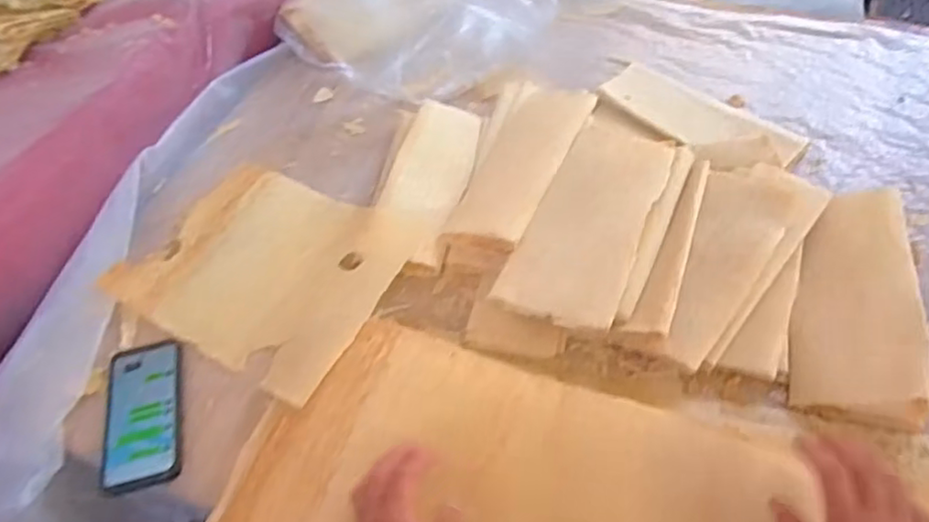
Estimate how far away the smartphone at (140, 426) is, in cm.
67.6
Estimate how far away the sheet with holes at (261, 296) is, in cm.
76.8
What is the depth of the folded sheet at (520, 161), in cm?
82.3
